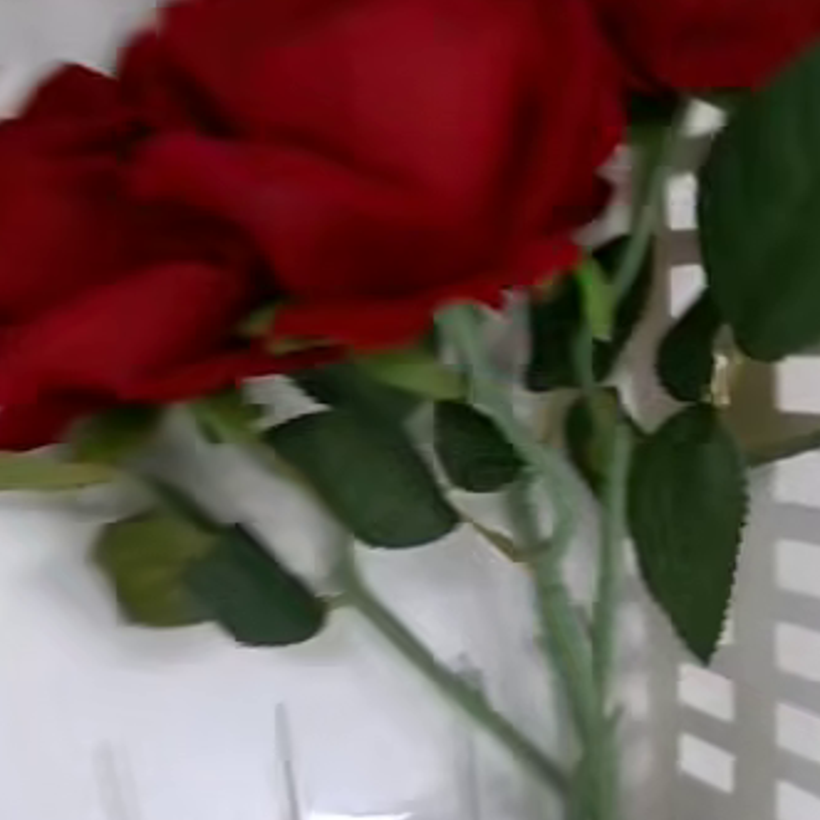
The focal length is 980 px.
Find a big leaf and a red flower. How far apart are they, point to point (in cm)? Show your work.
Big leaf: at (687, 499), depth: about 22.1 cm
Red flower: at (382, 130), depth: about 18.4 cm
Offset in the image plane: about 10.0 cm
Depth offset = 22.1 - 18.4 = 3.7 cm
Straight-line distance = sqrt(offset in the image plane^2 + depth offset^2) = sqrt(10.0^2 + 3.7^2) = 10.7 cm
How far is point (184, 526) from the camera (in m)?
0.25
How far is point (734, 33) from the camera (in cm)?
19.1
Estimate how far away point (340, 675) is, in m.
0.29
